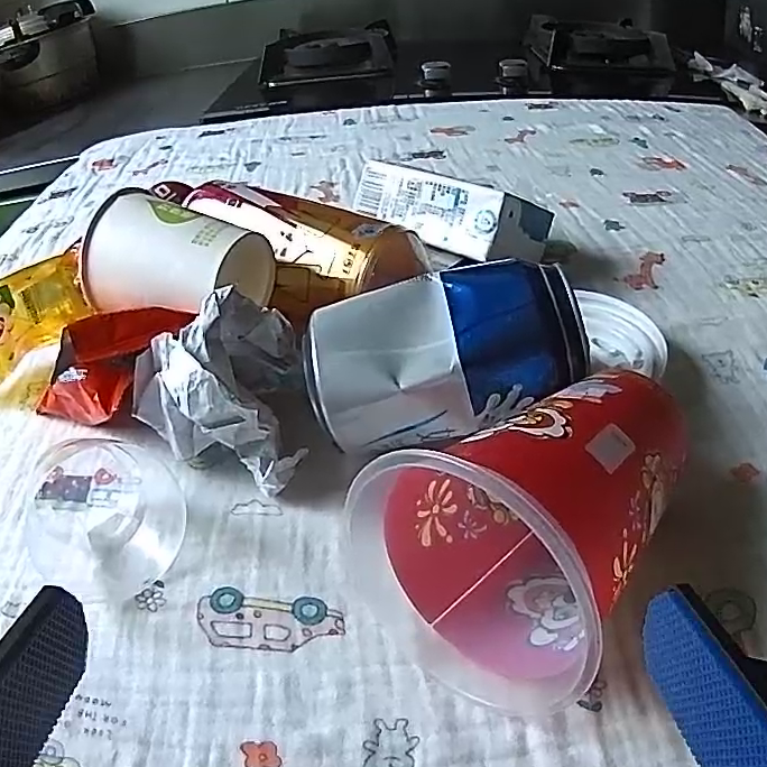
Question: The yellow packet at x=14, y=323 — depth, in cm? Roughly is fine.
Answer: 33 cm

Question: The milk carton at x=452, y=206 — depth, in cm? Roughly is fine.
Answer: 38 cm

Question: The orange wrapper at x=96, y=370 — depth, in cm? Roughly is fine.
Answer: 29 cm

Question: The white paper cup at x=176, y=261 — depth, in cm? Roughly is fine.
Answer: 31 cm

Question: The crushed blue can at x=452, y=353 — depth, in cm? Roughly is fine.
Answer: 27 cm

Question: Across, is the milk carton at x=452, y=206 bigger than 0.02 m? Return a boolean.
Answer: true

